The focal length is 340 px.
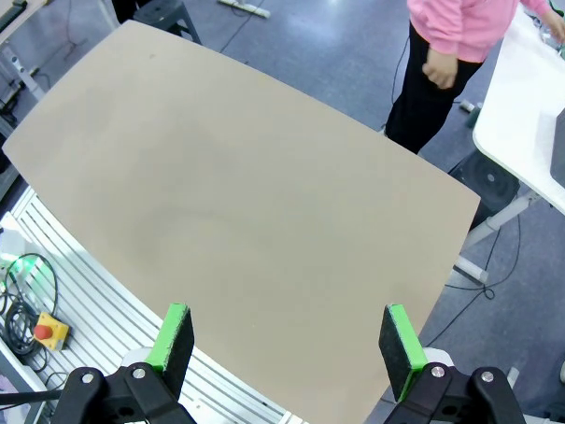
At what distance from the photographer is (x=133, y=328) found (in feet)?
2.382

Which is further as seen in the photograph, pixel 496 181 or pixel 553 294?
pixel 553 294

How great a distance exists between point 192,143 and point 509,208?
1.004 m

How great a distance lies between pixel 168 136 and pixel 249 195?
0.828 ft

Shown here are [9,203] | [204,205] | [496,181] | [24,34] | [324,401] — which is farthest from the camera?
[24,34]

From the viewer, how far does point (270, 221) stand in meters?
0.673

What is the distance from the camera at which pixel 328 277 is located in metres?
0.630

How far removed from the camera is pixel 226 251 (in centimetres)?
65.1

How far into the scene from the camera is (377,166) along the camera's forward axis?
71.7 centimetres

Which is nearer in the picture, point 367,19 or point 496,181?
point 496,181

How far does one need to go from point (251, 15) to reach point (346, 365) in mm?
2405

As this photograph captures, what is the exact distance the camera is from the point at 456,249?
0.646m

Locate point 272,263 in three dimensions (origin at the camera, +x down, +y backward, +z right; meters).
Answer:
(0.099, -0.641, -0.020)

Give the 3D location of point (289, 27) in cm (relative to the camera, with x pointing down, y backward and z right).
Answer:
(-129.3, -213.8, 4.7)

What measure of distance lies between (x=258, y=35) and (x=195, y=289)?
2.021 metres

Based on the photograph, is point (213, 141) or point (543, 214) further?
point (543, 214)

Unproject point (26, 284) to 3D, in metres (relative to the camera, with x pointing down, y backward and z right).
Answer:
(0.204, -0.757, -0.734)

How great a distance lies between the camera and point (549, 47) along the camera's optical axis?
36.68 inches

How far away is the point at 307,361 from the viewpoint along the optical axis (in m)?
0.574

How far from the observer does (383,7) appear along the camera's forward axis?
2.243 m

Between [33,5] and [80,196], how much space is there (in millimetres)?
1297

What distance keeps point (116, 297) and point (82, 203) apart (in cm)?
24.5

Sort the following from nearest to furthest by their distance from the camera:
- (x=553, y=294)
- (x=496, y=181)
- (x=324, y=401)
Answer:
(x=324, y=401), (x=496, y=181), (x=553, y=294)
